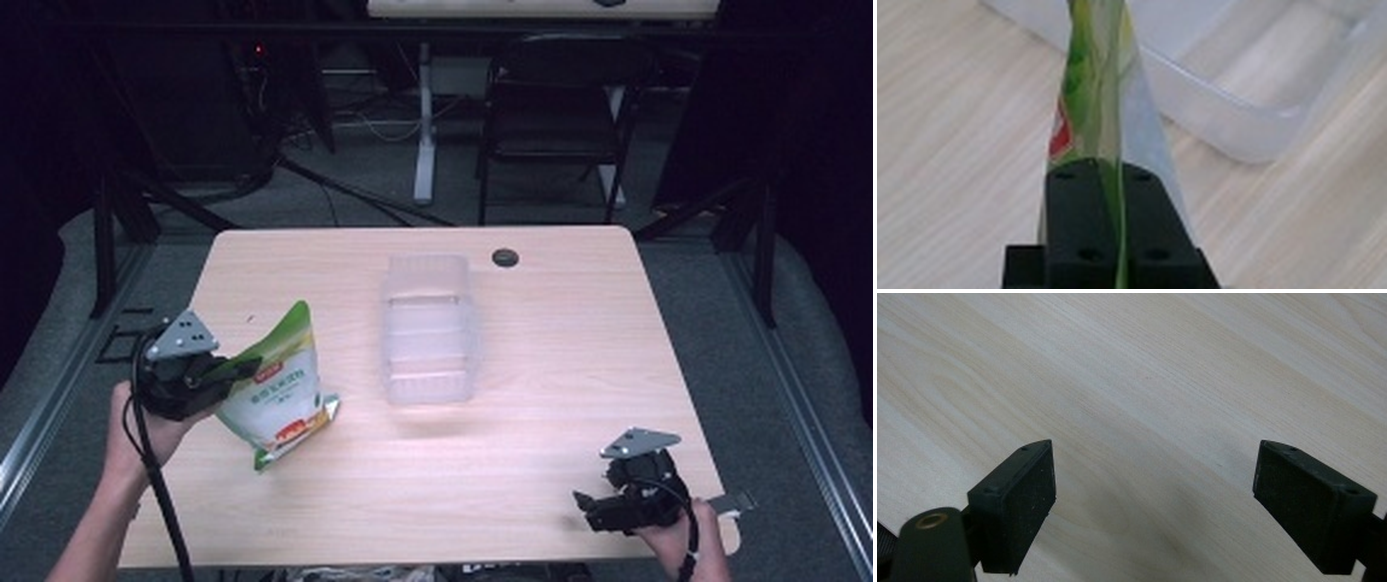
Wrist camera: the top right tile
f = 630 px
Question: quick q: the spot at pixel (1248, 109) farther from cam than the spot at pixel (1341, 118)?
[A] No
[B] Yes
Answer: A

Question: Distance of the spot at pixel (1157, 217) from the lens?
[A] 0.100 metres
[B] 0.177 metres
[C] 0.313 metres
Answer: A

Question: Is the separation between the spot at pixel (1248, 141) and the camera under 0.2 metres?
[A] No
[B] Yes
Answer: A

Question: If you measured straight from the spot at pixel (942, 48) to the spot at pixel (1292, 59) with a ruler, what would you get?
[A] 0.201 metres
[B] 0.296 metres
Answer: A

Question: In this picture, how far from the camera is the spot at pixel (942, 48)?
[A] 0.183 metres
[B] 0.375 metres
Answer: B

Question: Pick the farther one: the spot at pixel (1292, 59) or the spot at pixel (1227, 211).
[A] the spot at pixel (1227, 211)
[B] the spot at pixel (1292, 59)
Answer: B

Question: How far is the spot at pixel (1227, 211) to the spot at pixel (1341, 118)?
[A] 0.083 metres
[B] 0.124 metres
Answer: A

